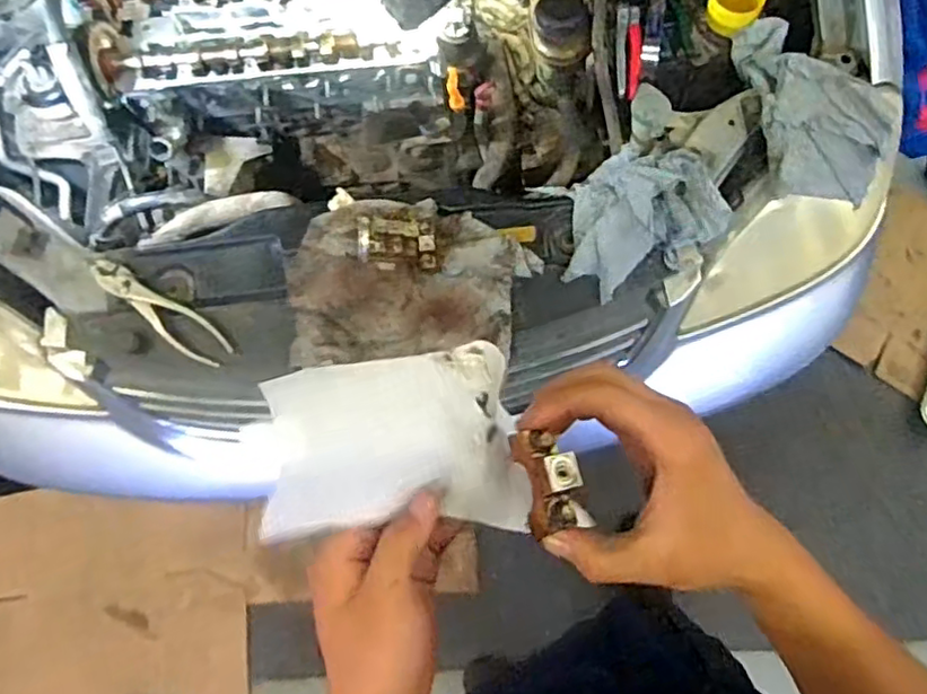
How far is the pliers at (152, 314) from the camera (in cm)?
85.2
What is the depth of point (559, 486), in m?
0.358
